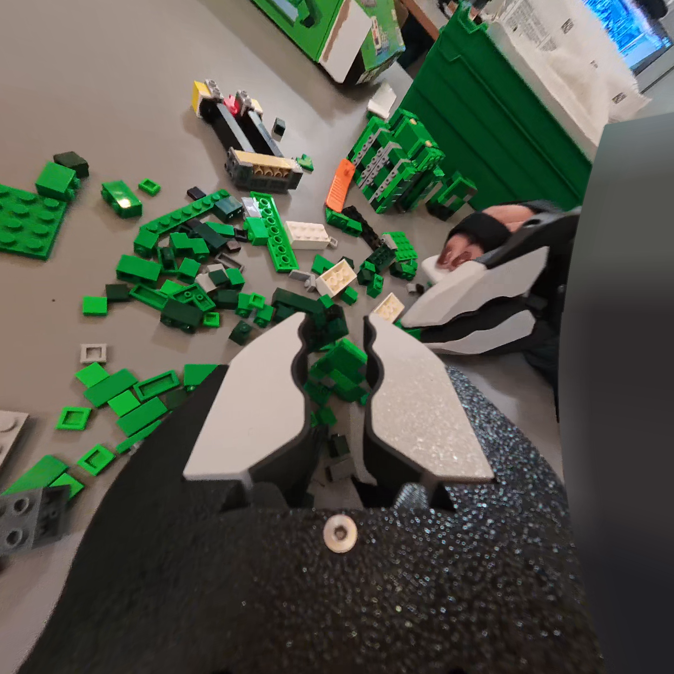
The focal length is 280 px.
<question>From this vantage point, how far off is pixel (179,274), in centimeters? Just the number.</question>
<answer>15</answer>
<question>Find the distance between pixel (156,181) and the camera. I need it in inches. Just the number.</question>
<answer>7</answer>
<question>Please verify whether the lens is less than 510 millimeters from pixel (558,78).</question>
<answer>Yes.</answer>
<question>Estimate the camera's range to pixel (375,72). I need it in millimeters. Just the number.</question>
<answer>386</answer>
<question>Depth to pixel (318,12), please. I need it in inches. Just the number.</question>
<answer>13</answer>
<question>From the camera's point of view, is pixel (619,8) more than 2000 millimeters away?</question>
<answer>Yes.</answer>
